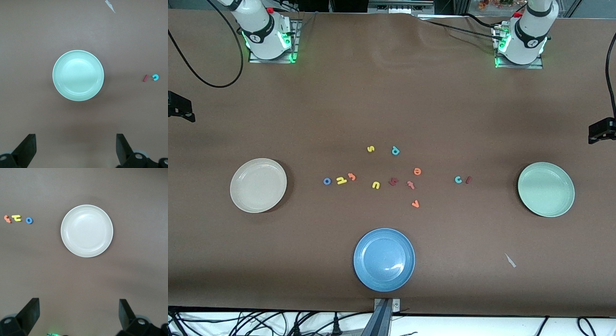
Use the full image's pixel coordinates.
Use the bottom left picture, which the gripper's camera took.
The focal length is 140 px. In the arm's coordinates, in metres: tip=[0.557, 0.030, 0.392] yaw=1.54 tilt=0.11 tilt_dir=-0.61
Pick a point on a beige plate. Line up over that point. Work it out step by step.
Beige plate: at (86, 231)
Where the gripper would land: (91, 247)
Gap right in the image: about -0.017 m
Gap up in the image: about 0.065 m
Image right, in the arm's axes = (cos(yaw), sin(yaw)) = (cos(1.54), sin(1.54)) = (0.031, 1.000)
Image up, in the arm's axes = (-sin(yaw), cos(yaw)) = (-1.000, 0.031)
Move = gap right * image right + gap up * image up = -0.017 * (0.031, 1.000) + 0.065 * (-1.000, 0.031) = (-0.066, -0.015) m
New position = tip + move = (0.557, 0.030) + (-0.066, -0.015) = (0.491, 0.015) m
Distance to move = sqrt((-0.066)^2 + (-0.015)^2) = 0.068 m
Lined up before the move (within 0.02 m)? 0.068 >= 0.02, so no
